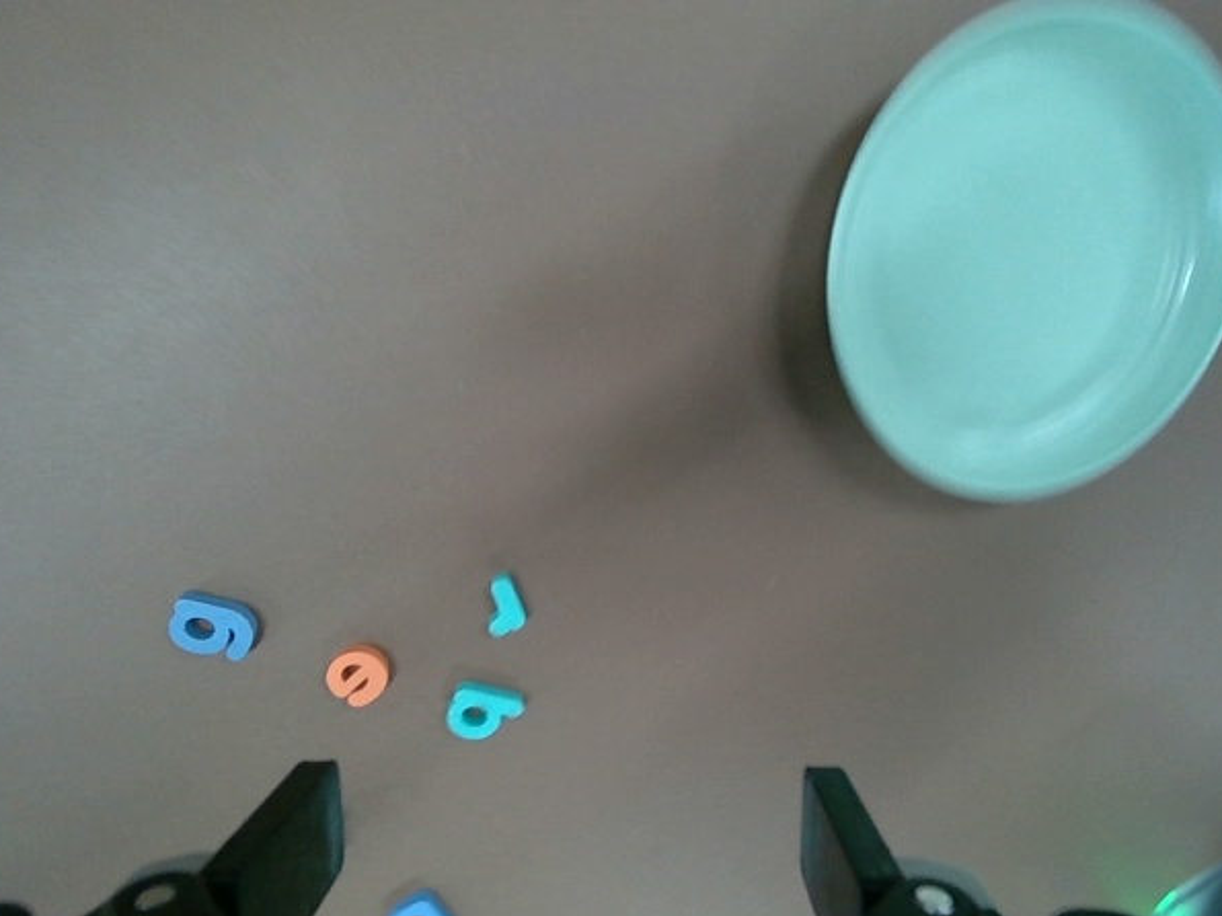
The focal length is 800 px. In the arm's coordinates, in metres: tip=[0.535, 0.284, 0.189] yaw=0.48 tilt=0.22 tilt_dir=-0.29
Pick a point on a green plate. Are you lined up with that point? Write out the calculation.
Green plate: at (1044, 226)
Where the gripper would land: (532, 517)
Offset right in the image ≈ 0.230 m
Offset up in the image ≈ 0.121 m
Image right, in the arm's axes = (cos(yaw), sin(yaw)) = (cos(0.48), sin(0.48)) = (0.887, 0.462)
Image up, in the arm's axes = (-sin(yaw), cos(yaw)) = (-0.462, 0.887)
Move = offset right · image right + offset up · image up = 0.230 · (0.887, 0.462) + 0.121 · (-0.462, 0.887) = (0.148, 0.214) m
New position = tip + move = (0.535, 0.284) + (0.148, 0.214) = (0.683, 0.498) m
Length of the move = √(0.148² + 0.214²) = 0.260 m
Lined up (within 0.02 m)? 0.260 ≥ 0.02, so no
